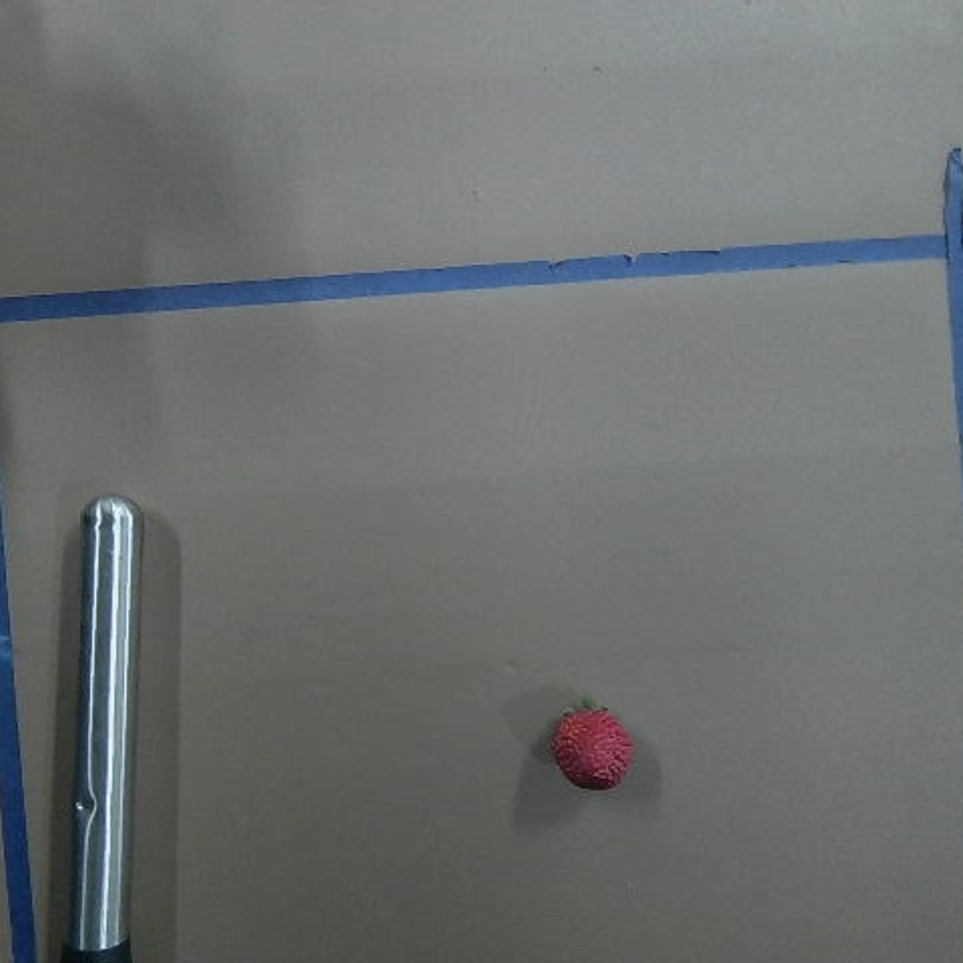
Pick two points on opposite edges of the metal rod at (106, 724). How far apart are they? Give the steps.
Actual size ≈ 2.0 cm
Edges: (79, 723), (133, 725)
Size in the image = √((133 - 79)² + (725 - 723)²) = 54 px
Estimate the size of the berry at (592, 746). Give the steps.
Actual size ≈ 3.0 cm
Edges: (592, 709), (592, 789)
Size in the image = 789 - 709 = 80 px
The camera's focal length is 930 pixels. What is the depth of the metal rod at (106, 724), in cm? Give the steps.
Distance = focal length · actual size / size in the image = 930 · 2.0 / 54 = 34.4 cm
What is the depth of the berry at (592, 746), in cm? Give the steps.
Distance = focal length · actual size / size in the image = 930 · 3.0 / 80 = 34.9 cm
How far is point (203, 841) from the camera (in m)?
0.377
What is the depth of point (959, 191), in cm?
37.7
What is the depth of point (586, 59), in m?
0.376
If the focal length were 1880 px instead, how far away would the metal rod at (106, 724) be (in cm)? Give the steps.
Distance = focal length · actual size / size in the image = 1880 · 2.0 / 54 = 69.6 cm
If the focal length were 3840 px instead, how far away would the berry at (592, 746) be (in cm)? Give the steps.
Distance = focal length · actual size / size in the image = 3840 · 3.0 / 80 = 144.0 cm
